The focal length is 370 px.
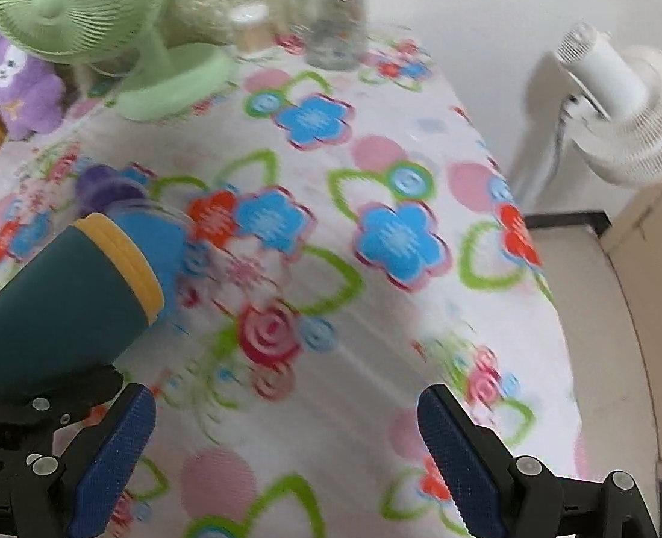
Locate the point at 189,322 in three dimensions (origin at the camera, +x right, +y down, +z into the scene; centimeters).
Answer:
(-11.3, 4.3, 28.0)

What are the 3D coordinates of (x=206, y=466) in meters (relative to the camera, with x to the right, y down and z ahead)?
(-0.086, 0.141, 0.227)

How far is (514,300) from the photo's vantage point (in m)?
0.281

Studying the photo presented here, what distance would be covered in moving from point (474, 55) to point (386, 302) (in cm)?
55.6

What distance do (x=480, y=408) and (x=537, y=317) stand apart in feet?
0.302

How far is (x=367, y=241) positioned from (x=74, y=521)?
283 mm

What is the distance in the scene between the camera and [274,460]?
23.0 cm

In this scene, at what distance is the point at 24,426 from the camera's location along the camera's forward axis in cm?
8.5

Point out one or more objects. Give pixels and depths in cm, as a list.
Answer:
- table (409, 298): 28.4 cm

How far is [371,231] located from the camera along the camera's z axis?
1.030 ft

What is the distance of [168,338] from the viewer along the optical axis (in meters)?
0.273

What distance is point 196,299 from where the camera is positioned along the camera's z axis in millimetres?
289

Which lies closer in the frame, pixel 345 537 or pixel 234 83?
pixel 345 537

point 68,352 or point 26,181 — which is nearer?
point 68,352

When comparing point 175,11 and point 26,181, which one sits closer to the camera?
point 26,181

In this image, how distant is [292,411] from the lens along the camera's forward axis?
24.6cm

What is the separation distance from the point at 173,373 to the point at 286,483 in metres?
0.120

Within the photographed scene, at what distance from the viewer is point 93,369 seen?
0.130 metres
